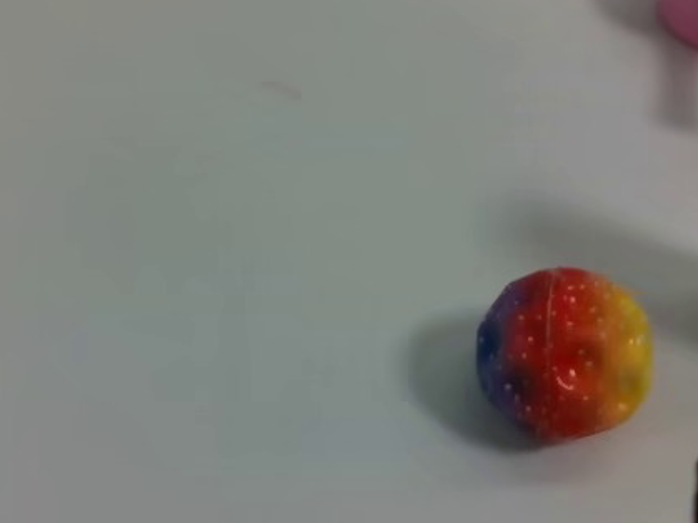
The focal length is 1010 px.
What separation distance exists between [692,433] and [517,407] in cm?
8.7

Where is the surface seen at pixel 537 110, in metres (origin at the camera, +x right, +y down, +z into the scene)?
(0.100, -0.081, 0.547)

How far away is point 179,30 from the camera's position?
0.574m

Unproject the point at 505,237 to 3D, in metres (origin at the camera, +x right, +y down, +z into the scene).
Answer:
(0.075, -0.012, 0.487)

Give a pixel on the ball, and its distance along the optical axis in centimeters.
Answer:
(567, 352), 37.3 centimeters

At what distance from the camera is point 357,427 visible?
16.33 inches

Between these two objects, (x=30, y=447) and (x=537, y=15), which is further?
(x=537, y=15)

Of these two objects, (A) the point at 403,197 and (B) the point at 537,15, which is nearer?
(A) the point at 403,197

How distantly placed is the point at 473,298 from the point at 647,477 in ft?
0.349

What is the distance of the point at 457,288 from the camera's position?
1.523 feet

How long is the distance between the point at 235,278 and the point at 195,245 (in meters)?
0.028

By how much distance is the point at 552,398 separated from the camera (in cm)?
37.5

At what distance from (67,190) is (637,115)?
299 millimetres

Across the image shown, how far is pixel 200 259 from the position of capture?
0.466 m

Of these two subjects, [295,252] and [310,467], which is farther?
[295,252]

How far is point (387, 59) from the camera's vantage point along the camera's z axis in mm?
568

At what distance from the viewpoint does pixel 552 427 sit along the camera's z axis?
1.259ft

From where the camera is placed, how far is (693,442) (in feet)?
1.382
